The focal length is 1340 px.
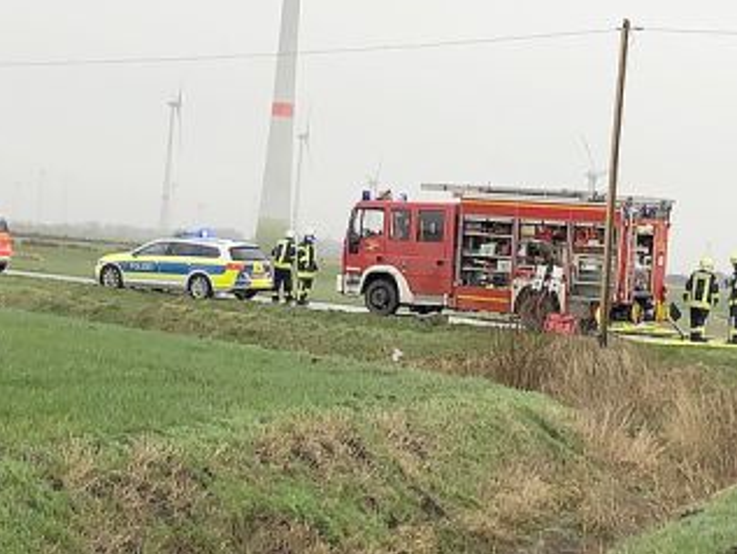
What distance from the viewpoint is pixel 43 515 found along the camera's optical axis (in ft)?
34.1

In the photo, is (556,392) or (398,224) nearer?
(556,392)

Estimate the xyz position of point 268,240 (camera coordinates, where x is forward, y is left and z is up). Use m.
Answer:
(57.35, 4.15, 1.50)

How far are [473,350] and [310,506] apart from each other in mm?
12537

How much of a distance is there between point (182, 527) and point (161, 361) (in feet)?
22.4

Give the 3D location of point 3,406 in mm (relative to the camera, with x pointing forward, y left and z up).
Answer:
(13055, 3445, -1232)

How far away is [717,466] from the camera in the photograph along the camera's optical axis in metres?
18.6

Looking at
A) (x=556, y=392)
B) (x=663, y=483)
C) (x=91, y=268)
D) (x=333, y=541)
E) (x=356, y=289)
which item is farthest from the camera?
(x=91, y=268)

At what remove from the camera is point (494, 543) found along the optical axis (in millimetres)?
14607

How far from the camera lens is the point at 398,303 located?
32.3 meters

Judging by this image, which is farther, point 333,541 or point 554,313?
point 554,313

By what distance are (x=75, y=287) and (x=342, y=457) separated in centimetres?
2261

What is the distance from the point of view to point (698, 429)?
775 inches

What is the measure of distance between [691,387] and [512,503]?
835 cm

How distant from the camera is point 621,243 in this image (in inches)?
1166

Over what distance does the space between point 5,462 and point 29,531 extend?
86 centimetres

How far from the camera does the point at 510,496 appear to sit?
15808 mm

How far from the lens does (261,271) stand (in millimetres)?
36213

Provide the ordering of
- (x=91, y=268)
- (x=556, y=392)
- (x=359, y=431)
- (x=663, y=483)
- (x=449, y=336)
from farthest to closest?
(x=91, y=268), (x=449, y=336), (x=556, y=392), (x=663, y=483), (x=359, y=431)

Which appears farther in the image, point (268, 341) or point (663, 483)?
point (268, 341)

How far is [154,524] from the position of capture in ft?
37.0

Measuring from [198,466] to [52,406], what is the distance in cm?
193

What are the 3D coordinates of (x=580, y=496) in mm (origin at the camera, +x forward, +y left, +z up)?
(16768, -2680, -2775)
